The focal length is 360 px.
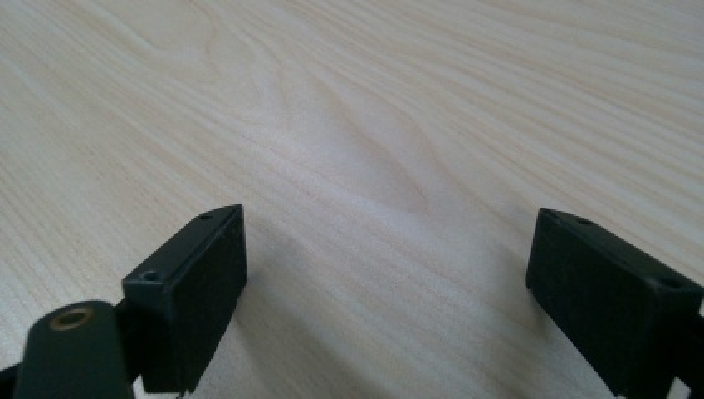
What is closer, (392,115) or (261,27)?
(392,115)

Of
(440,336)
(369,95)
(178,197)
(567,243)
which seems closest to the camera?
(567,243)

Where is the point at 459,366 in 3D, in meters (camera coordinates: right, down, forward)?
(0.028, 0.043, 0.093)

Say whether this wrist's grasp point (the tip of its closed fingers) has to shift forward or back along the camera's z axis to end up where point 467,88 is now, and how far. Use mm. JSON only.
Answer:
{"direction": "forward", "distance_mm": 26}

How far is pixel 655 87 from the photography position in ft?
0.456

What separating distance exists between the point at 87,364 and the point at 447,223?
0.093m

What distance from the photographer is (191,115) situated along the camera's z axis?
13.3 cm

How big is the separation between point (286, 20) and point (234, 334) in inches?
5.12

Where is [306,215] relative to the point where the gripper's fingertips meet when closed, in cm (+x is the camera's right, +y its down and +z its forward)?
(-2.3, -0.1, 0.1)

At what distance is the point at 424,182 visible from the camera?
0.119 m

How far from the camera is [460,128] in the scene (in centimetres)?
13.0

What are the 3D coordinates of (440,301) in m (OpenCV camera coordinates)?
(0.025, 0.029, 0.101)

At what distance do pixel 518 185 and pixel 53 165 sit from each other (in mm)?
157

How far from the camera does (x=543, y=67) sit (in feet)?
0.472

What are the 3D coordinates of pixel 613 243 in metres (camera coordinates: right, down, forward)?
(0.049, 0.008, 0.067)

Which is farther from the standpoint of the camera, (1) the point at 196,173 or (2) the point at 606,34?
(2) the point at 606,34

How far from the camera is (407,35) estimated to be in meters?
0.153

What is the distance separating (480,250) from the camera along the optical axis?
4.25 inches

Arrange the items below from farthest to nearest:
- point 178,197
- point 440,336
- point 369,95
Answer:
point 369,95
point 178,197
point 440,336

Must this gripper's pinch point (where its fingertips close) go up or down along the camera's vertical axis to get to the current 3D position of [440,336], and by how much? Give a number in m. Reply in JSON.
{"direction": "down", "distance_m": 0.030}

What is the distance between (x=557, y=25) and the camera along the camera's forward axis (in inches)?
6.13

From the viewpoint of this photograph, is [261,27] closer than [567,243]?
No

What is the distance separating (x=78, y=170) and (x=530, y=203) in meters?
0.151

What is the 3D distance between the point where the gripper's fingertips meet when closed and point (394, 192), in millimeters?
11

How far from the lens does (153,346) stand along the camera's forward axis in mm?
60

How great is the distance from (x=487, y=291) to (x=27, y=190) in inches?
5.87

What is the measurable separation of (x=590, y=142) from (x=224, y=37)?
14.9 cm
